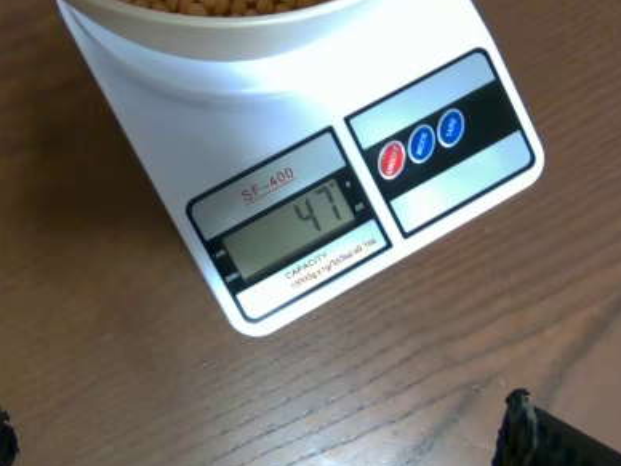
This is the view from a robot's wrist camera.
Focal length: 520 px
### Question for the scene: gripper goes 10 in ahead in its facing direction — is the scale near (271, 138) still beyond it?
no

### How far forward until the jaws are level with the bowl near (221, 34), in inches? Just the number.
3.0

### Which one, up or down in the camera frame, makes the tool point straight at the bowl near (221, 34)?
up

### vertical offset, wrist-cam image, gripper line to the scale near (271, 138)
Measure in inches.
up: 0.8

